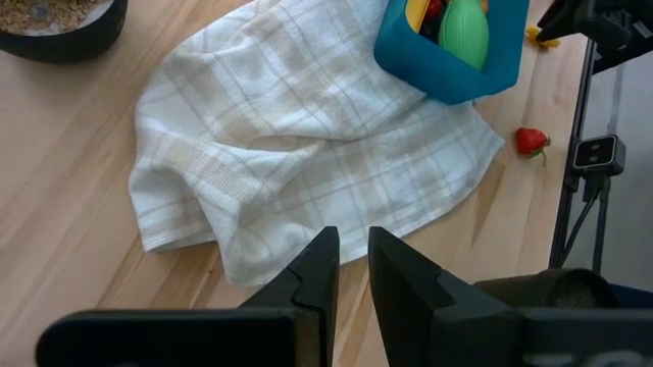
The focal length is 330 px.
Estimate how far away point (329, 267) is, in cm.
7.6
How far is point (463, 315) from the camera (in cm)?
5.6
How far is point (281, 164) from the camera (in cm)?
24.3
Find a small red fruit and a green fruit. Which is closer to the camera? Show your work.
Small red fruit: at (534, 141), depth ~ 39.8 cm
Green fruit: at (463, 40), depth ~ 32.3 cm
Depths: 32.3 < 39.8
Answer: green fruit
